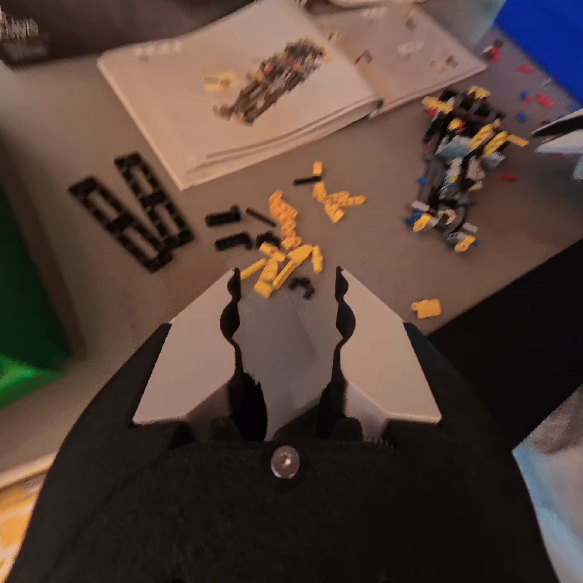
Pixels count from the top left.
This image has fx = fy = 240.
Estimate the distance between the camera and the spot at pixel (201, 11). [inches] Use a full sentence. The spot at pixel (201, 11) is at a depth of 11.4 inches.
How far back from the lens is the half-built model at (454, 164) in inches? Use a full sentence. From where the picture was taken, the half-built model at (454, 164) is about 10.1 inches away.
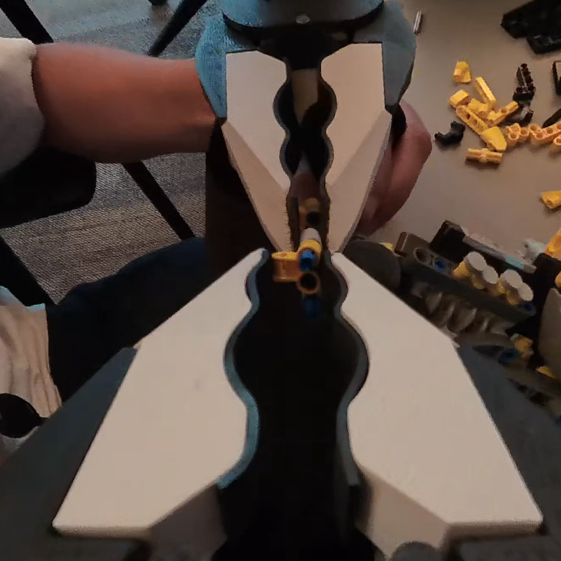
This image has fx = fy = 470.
Estimate the distance between the camera and the spot at pixel (446, 298). [inches] Use a full sentence. The spot at pixel (446, 298) is at a depth of 6.7 inches.
How far back from the lens is the spot at pixel (84, 13) in inches? Use a full sentence. From where the picture was taken, the spot at pixel (84, 13) is about 67.5 inches away.
